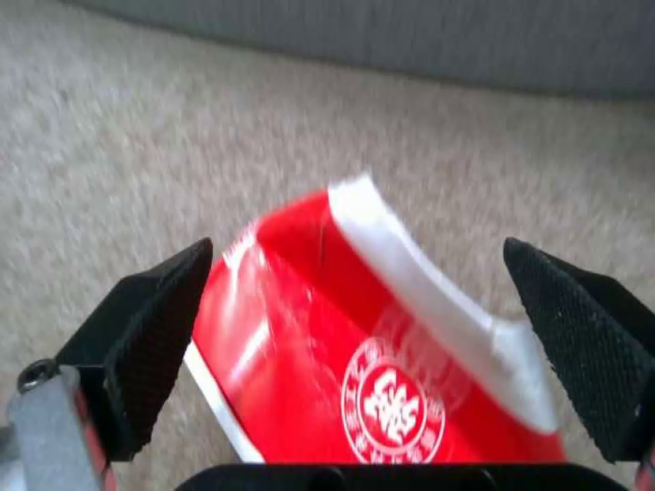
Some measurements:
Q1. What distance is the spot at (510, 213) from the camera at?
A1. approx. 7.8 inches

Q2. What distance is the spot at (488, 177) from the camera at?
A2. approx. 8.2 inches

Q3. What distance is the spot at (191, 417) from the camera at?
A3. approx. 5.9 inches

